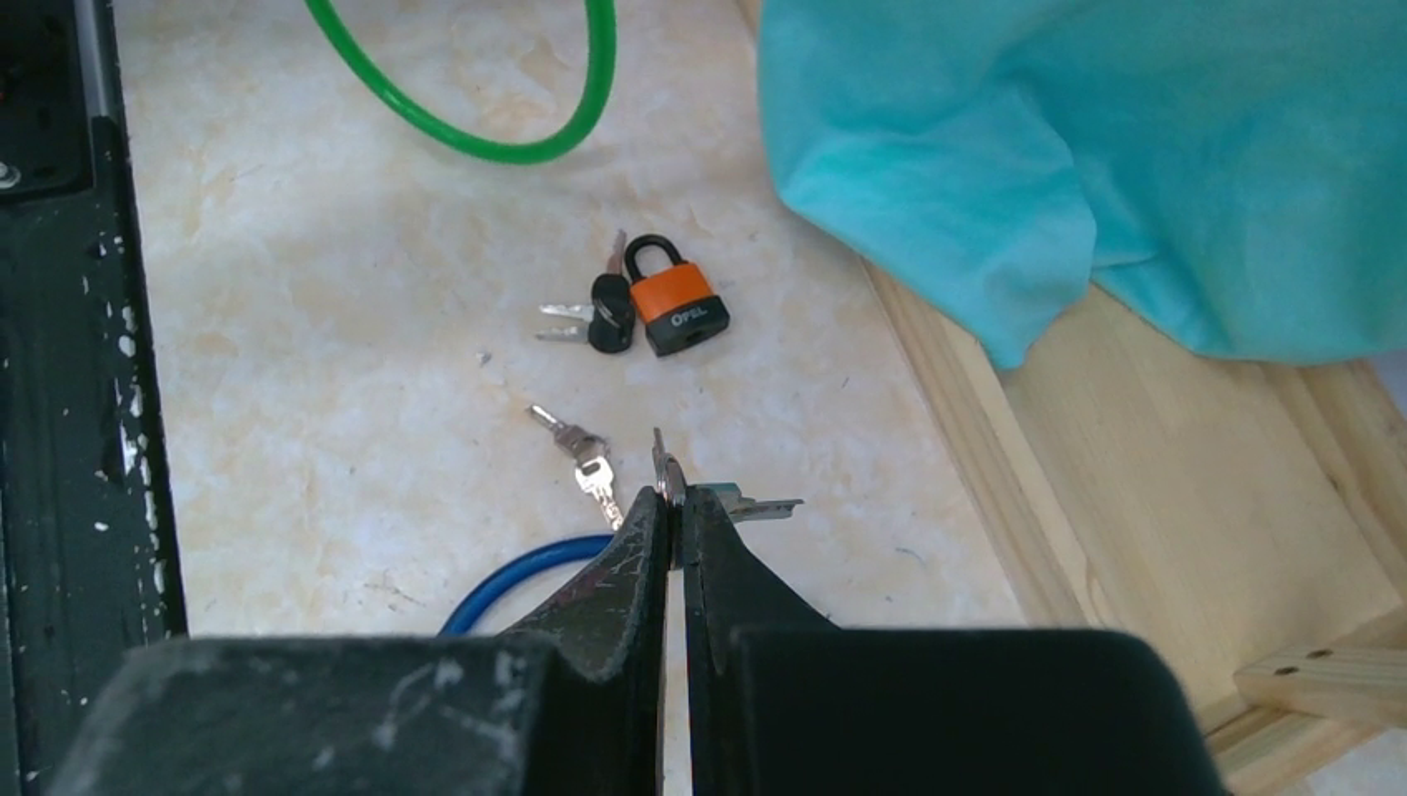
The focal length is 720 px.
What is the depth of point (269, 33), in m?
0.44
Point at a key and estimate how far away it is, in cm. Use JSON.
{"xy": [593, 471], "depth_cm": 38.6}
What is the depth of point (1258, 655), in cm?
39.8
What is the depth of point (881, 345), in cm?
42.9
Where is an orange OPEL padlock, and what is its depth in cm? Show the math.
Position in the image: (681, 310)
Edge pixels: (636, 304), (701, 275)
Span in the image = √((701 − 636)² + (304 − 275)²) = 71 px
Real span ≈ 4.0 cm
Depth = focal length × real span / span in the image = 720 × 4.0 / 71 = 40.6 cm
